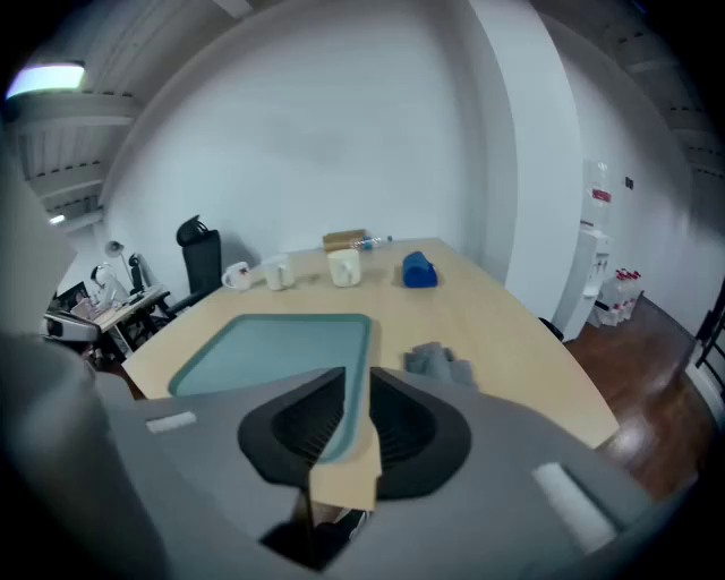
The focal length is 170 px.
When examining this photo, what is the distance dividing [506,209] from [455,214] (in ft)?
0.879

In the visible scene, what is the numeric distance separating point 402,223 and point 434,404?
940 millimetres

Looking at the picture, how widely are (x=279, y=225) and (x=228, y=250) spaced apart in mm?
527

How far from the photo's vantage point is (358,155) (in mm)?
761

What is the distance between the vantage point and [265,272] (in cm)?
48.2

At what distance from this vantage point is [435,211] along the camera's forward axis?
2.745 feet

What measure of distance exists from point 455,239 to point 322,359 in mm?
957

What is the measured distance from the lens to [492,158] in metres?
0.627

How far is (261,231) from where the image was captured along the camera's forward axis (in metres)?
1.002

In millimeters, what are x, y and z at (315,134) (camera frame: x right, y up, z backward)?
(-245, 817, -721)

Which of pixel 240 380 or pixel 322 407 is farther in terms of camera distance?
pixel 240 380

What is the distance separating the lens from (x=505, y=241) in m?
0.681

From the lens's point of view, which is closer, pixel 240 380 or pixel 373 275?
pixel 240 380

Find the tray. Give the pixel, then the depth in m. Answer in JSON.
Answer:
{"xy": [292, 349], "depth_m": 0.266}

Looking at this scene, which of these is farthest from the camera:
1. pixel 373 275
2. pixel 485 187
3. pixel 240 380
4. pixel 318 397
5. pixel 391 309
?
pixel 485 187

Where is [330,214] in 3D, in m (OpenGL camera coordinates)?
(-0.174, 0.402, -0.914)

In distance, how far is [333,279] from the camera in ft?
1.556

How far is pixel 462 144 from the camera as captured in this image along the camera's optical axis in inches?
25.99
